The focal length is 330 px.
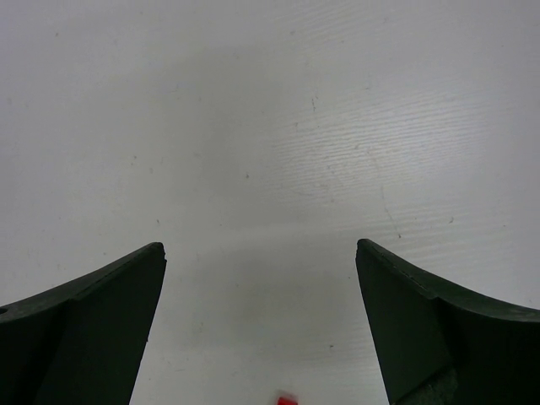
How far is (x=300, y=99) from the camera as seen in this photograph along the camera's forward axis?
25.6cm

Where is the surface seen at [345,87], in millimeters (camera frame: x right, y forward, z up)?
(55, 250, 88)

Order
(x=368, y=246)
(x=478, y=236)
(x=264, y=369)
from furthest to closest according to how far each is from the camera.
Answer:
(x=264, y=369), (x=478, y=236), (x=368, y=246)

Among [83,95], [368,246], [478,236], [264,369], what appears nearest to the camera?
[368,246]

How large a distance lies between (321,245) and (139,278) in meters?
0.160

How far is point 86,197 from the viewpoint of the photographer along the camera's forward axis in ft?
0.969

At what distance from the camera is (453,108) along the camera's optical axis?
23.5 centimetres

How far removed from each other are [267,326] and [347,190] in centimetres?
12.4

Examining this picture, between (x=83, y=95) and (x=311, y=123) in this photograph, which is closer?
(x=311, y=123)

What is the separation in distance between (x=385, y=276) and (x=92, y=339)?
0.294ft

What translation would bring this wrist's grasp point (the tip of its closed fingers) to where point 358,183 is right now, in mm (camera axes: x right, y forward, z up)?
(70, 100, 35)

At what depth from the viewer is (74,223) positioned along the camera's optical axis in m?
0.298

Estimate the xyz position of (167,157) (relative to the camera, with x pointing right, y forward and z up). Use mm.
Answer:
(-87, 279, 40)

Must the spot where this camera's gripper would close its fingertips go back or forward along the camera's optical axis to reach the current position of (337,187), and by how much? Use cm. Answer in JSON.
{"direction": "forward", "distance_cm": 10.3}

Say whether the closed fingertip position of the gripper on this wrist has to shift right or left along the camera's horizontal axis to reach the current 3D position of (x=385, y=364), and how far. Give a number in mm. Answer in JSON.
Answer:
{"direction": "right", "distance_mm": 44}

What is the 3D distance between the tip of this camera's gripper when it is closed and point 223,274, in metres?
0.132

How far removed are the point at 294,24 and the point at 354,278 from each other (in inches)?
7.88

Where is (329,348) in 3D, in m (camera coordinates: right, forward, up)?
(0.044, 0.256, -0.111)

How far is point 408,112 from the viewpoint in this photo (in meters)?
0.241

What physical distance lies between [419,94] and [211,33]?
0.558ft

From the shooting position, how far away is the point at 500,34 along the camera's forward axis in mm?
228

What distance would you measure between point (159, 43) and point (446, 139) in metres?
0.241

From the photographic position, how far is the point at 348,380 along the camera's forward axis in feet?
0.831

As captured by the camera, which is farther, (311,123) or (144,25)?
(144,25)

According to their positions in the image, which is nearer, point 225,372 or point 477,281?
point 477,281

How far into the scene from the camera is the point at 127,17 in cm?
28.4

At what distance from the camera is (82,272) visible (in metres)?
0.298
